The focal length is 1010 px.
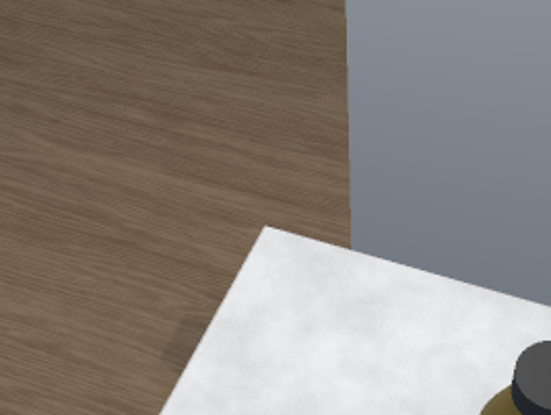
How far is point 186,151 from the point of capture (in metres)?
1.758

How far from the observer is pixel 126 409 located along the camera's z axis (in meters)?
1.432

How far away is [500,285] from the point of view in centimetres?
85.2

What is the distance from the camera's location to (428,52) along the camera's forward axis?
2.294 feet

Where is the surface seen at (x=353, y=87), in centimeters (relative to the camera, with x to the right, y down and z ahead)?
(5.8, -8.8, 75.4)

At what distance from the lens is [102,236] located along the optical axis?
164.6 cm

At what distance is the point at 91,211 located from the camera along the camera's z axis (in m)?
1.682

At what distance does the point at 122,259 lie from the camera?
5.289ft

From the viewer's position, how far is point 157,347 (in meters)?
1.497

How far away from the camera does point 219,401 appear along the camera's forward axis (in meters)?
0.546
